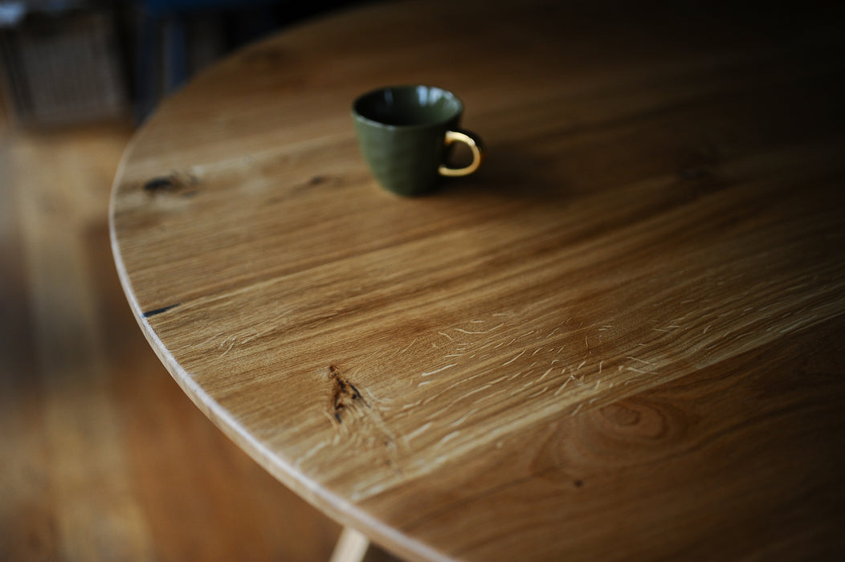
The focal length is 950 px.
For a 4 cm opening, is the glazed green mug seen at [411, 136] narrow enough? No.
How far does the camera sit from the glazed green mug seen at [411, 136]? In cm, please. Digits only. 74.2
